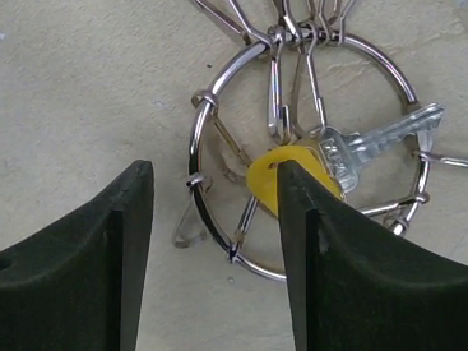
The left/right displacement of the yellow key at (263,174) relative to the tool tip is 0.6 in to the right.
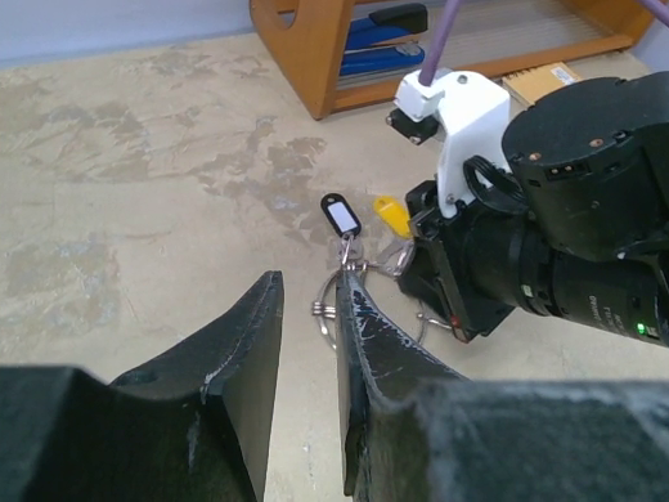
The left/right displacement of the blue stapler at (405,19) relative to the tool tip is 3.3 in to the right.
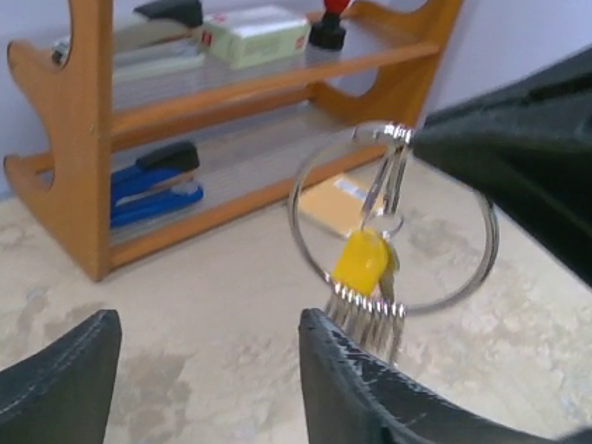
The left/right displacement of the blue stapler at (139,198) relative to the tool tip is 3.5 in to the left.
